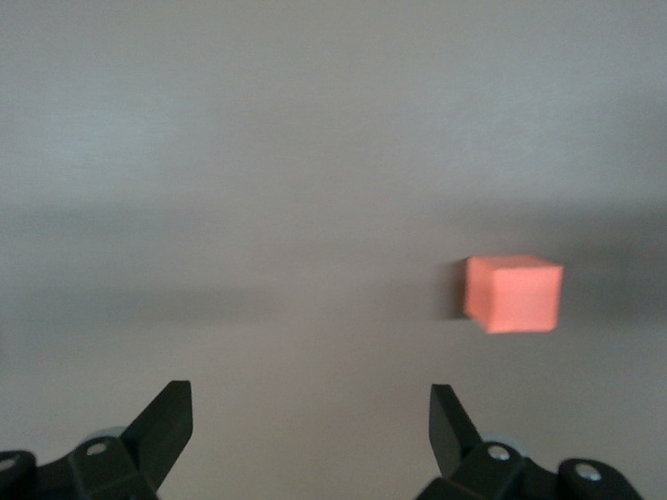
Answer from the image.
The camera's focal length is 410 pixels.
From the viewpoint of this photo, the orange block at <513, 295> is 14 in away.
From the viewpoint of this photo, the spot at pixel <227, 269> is 16 in away.
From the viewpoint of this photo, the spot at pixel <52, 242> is 16 in away.
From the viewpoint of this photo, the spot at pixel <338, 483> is 18 in away.
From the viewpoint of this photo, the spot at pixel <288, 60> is 15 in away.
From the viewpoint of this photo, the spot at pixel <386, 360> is 17 in away.
